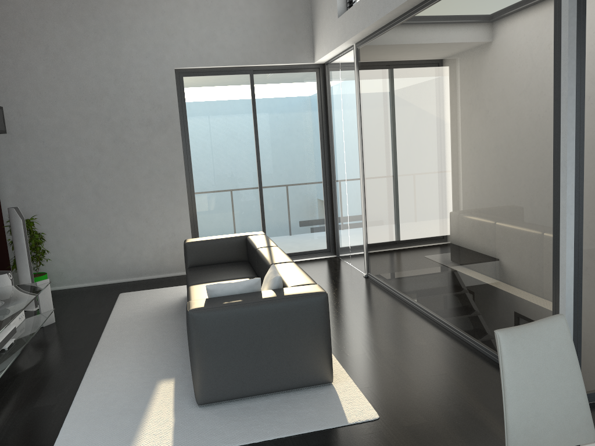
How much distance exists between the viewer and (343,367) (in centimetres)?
376

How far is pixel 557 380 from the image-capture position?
5.75 feet

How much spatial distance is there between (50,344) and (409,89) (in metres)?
3.95

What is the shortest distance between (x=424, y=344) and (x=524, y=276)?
3.64 ft

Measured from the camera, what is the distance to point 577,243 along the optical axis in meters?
2.88

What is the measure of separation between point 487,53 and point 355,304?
271cm

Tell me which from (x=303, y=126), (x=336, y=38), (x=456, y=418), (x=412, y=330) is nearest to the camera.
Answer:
(x=456, y=418)

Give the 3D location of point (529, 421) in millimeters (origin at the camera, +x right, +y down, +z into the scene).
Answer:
(764, 655, 1696)

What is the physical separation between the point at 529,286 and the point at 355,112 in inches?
134

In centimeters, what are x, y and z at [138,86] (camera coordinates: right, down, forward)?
(-201, -172, 652)

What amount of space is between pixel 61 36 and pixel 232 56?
6.81 ft

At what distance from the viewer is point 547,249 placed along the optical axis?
119 inches

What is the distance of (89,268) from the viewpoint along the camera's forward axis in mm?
6678

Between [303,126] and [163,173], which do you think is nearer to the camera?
[163,173]

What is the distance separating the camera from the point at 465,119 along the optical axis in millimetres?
3739

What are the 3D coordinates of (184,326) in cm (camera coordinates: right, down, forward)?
(-106, 98, 485)

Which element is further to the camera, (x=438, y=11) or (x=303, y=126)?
(x=303, y=126)

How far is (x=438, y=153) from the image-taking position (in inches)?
164

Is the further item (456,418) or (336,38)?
(336,38)

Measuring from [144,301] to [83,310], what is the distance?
25.0 inches

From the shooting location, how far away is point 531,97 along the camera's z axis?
3022 millimetres

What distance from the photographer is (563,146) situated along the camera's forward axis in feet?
9.21

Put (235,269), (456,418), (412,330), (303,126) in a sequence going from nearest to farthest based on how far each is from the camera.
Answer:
(456,418)
(412,330)
(235,269)
(303,126)
